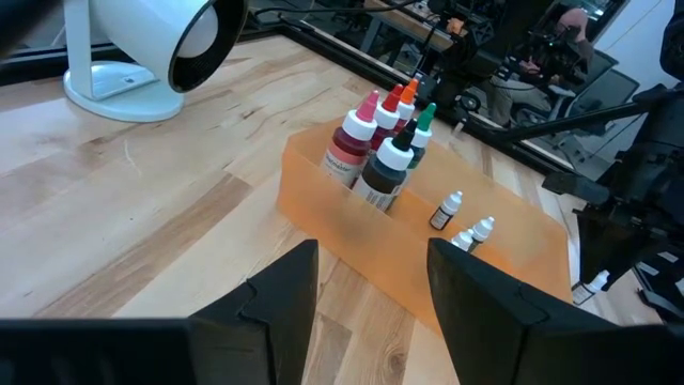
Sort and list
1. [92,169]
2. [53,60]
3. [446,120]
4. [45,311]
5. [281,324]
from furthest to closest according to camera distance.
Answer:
[446,120] → [53,60] → [92,169] → [45,311] → [281,324]

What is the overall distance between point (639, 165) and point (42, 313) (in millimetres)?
506

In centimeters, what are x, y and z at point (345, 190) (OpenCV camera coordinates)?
(0.1, -0.4, 27.8)

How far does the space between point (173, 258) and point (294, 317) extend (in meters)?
0.20

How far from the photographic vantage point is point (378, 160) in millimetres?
293

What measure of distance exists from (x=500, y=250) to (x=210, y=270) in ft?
1.10

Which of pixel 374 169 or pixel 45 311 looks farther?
pixel 374 169

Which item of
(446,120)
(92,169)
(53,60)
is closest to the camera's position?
(92,169)

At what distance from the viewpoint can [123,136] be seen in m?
0.32

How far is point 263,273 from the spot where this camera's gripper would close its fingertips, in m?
0.04

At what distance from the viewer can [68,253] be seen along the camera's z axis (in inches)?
8.61

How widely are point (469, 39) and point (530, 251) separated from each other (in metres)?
0.44

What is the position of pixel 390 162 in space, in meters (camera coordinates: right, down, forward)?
(0.038, -0.028, 0.288)

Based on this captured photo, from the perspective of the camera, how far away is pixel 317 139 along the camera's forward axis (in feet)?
1.07

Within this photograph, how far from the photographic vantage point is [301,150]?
310 mm

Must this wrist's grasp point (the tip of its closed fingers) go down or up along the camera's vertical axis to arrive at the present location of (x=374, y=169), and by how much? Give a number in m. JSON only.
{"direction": "up", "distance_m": 0.041}

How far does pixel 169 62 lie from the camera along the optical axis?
0.922 ft

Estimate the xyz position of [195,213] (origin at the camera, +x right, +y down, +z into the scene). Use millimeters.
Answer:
(-124, 15, 286)

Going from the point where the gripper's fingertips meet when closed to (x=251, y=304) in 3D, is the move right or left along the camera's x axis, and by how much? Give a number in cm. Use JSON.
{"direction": "left", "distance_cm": 2.8}

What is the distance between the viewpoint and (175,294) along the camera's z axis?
227 mm

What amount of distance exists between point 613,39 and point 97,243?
4483 mm

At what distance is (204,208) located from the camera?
29.5 centimetres

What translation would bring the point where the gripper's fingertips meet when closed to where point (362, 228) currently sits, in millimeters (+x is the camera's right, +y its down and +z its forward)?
(5, 8, 174)

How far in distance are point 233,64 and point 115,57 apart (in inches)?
6.97

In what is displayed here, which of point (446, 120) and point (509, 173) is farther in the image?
point (446, 120)

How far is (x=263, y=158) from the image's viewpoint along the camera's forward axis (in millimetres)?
382

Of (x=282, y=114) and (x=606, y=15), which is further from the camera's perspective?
(x=606, y=15)
